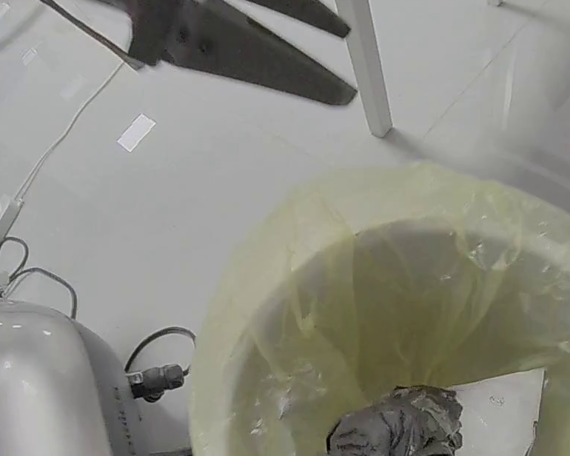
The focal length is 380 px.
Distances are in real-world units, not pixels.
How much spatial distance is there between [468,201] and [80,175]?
0.79 m

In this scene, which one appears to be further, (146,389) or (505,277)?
(146,389)

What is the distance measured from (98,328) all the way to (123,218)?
18.4cm

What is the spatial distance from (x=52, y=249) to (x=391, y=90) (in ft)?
2.18

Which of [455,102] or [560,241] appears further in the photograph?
[455,102]

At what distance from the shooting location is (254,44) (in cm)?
15.0

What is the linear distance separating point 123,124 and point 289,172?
16.97 inches

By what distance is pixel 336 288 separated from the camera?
20.3 centimetres

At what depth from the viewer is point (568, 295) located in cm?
15.2

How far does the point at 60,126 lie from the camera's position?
916 millimetres

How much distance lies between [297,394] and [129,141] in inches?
27.10

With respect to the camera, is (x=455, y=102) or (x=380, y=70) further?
(x=455, y=102)

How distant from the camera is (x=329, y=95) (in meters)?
0.16

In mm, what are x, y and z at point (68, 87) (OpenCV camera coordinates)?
(-594, -387, 1008)

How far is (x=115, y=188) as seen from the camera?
70.4 centimetres

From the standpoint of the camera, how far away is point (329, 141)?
1.841 feet

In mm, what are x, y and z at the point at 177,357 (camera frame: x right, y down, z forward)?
(-146, 163, 489)

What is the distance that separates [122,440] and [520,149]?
532mm

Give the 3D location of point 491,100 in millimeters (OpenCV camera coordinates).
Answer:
(285, -195, 498)

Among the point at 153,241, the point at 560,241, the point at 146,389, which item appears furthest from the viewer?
the point at 153,241

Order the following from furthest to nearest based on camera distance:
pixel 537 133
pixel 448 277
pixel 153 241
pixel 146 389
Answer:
pixel 153 241
pixel 537 133
pixel 146 389
pixel 448 277

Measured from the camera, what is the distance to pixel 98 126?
83.6cm

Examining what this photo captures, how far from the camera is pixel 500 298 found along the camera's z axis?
0.18m
